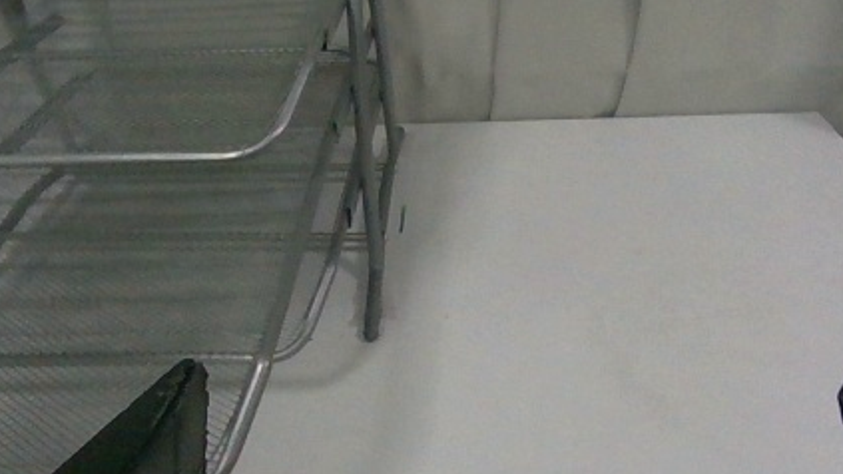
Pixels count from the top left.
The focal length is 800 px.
**Question:** In the approach direction, what's the distance between the fingertips and the rack at 363,196, in cm? Leave out the unit.
**Answer:** 37.6

**Question:** Looking at the image, how far left or right of the fingertips is the rack at 363,196, in cm? Leave out the unit. Use signs: + is right.
**Answer:** -5.7

